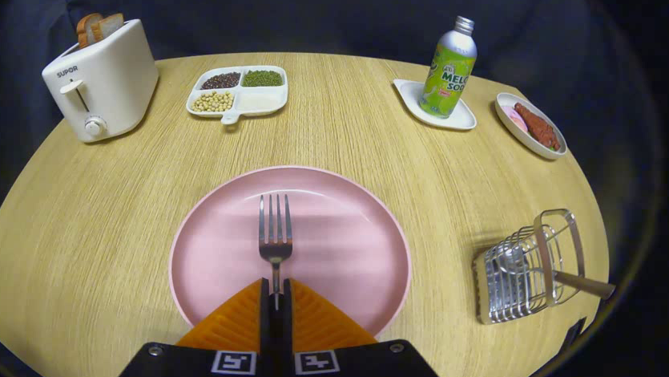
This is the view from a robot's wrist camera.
How far off is the pink plate located at <206, 237> from the wooden table located at <94, 221>? -> 14.9 cm
From where the camera sits, does the surface at <217, 93> lie nearer than the surface at <427, 320>? -> no
Need depth of the wooden table located at <94, 221> from the camera. -> 20.0 cm
For the surface at <372, 228> and the pink plate located at <206, 237>, how much farther from the camera is the first? -> 3.7 cm
How far would I have to move to get from the surface at <234, 314> to the surface at <217, 93> in a straight line? -> 37.0 cm
Please verify whether the lens is less than 10 cm from the surface at <123, 27>. -> no
